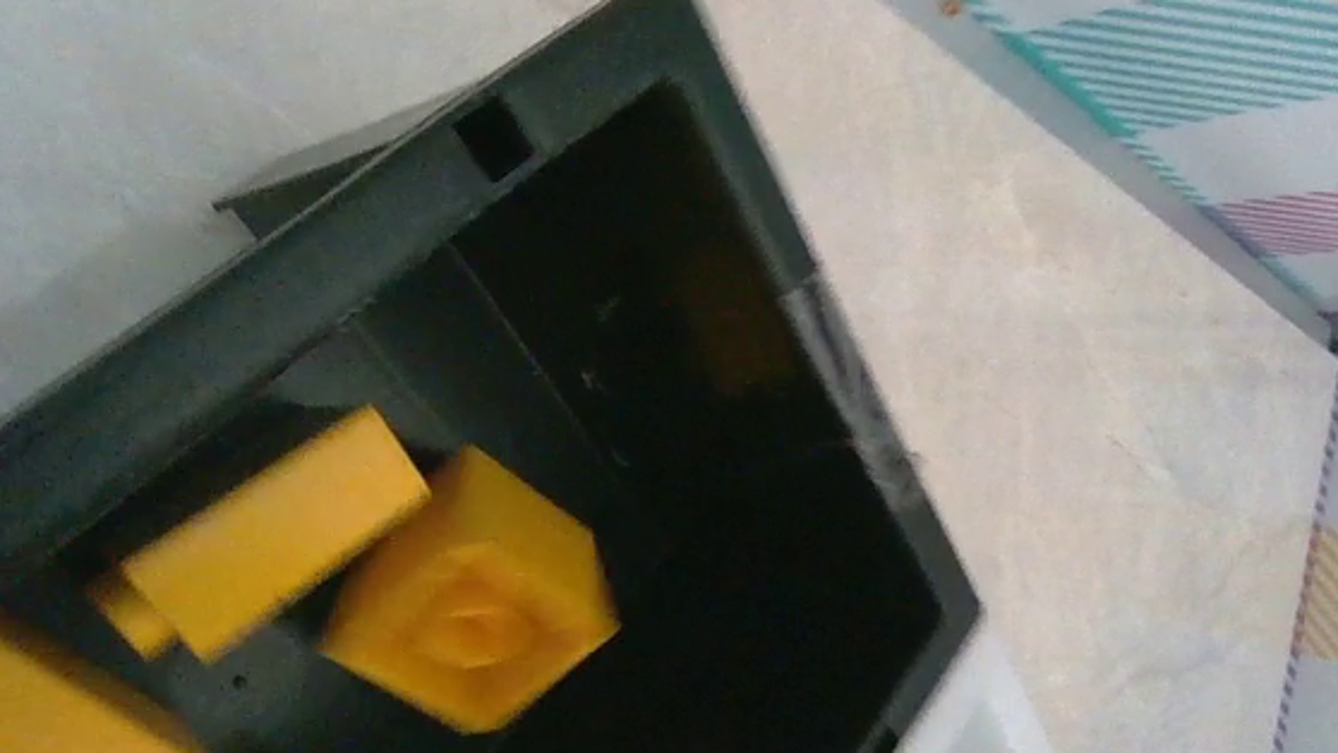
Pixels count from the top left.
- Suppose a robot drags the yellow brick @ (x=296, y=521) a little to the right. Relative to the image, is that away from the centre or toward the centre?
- Toward the centre.
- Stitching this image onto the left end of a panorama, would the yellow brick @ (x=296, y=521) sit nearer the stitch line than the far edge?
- No.
